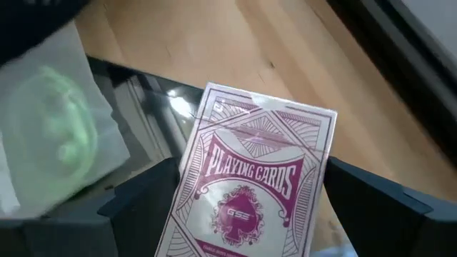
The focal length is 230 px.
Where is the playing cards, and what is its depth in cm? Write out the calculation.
Pixel: (249, 175)
Edge pixels: (179, 168), (317, 200)
Size in the image = sqrt((317 - 179)**2 + (200 - 168)**2) = 142 px
Real size ~ 6.3 cm
Depth = focal length * real size / size in the image = 230 * 6.3 / 142 = 10.2 cm
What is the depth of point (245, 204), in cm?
10.2
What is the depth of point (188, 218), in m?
0.101
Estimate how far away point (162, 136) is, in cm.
12.8
